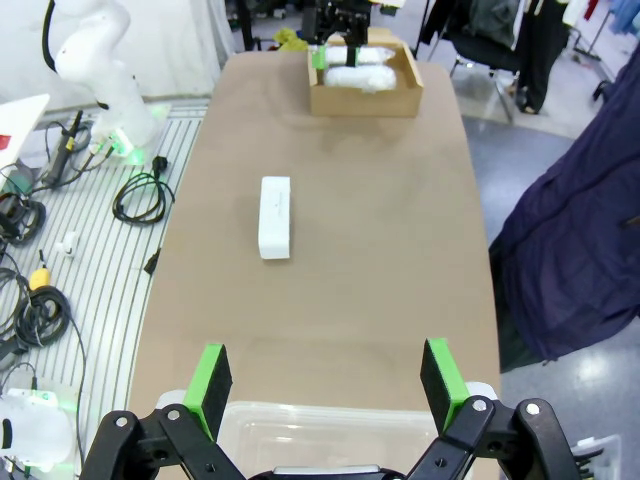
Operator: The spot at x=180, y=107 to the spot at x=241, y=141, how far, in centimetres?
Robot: Approximately 40.8 centimetres.
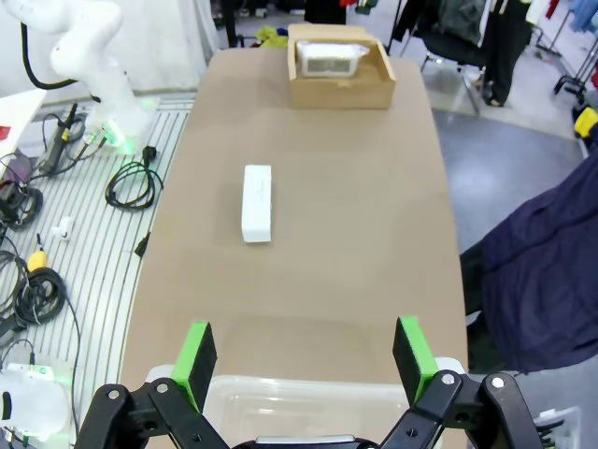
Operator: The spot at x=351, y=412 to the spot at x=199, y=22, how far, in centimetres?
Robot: Approximately 219.7 centimetres.
